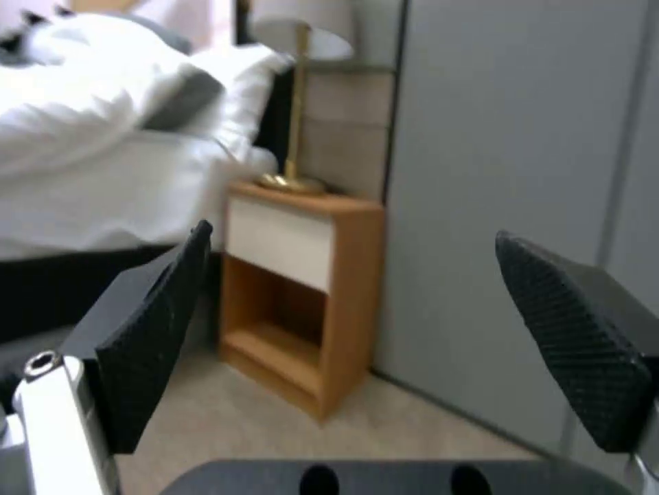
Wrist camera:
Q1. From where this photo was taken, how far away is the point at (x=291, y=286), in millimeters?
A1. ~1226 mm

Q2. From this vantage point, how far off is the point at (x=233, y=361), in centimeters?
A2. ~102.0 cm

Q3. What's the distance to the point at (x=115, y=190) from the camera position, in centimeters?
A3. ~71.9 cm

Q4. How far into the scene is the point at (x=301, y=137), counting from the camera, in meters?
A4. ~1.160 m

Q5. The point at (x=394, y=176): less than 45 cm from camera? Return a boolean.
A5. false

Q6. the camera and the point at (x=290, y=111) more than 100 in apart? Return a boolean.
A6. false

